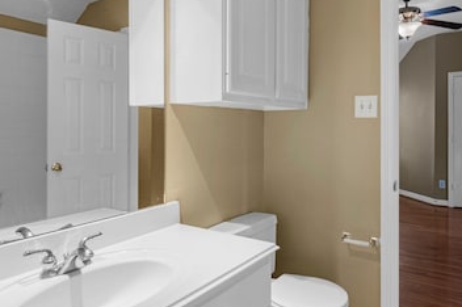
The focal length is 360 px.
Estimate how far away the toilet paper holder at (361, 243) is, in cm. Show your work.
Opposite edges: (341, 237), (379, 244)
Actual size ≈ 21.8 cm
Size in pixels = √((379 − 341)² + (244 − 237)²) = 39 px
Depth = focal length × actual size / size in pixels = 360 × 21.8 / 39 = 201.2 cm
